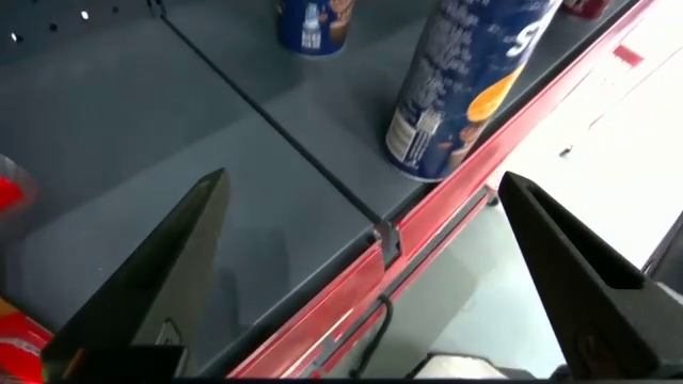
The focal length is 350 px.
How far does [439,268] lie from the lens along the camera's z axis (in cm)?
125.2

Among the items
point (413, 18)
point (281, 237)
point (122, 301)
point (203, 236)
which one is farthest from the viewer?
point (413, 18)

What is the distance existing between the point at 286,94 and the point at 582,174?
1.657 metres

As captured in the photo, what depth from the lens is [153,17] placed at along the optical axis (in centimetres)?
33.2

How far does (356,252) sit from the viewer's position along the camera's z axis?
239 mm

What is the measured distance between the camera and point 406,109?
24.0 centimetres

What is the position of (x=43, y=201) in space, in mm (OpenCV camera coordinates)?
(-188, 1, 225)

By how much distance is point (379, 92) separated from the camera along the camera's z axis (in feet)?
1.031

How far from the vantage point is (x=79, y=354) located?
0.064m

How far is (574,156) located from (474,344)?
1.000m

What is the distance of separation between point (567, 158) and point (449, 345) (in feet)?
3.366

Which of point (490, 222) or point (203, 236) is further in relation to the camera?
point (490, 222)

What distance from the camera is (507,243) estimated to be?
54.08 inches

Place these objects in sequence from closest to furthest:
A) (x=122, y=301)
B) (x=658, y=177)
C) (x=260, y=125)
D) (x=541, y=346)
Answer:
1. (x=122, y=301)
2. (x=260, y=125)
3. (x=541, y=346)
4. (x=658, y=177)

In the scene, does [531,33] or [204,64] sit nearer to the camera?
[531,33]

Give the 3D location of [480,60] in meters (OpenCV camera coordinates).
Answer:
(0.076, -0.074, 0.187)

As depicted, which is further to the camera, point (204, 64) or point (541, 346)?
point (541, 346)

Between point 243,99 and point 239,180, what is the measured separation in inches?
3.19

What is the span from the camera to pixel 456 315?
1190 millimetres

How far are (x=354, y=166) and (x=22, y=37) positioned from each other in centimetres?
27.8

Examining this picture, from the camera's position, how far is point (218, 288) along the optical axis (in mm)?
210

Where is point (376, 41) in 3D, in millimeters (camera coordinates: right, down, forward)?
(38, -159, 354)

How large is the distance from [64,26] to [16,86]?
0.065 m
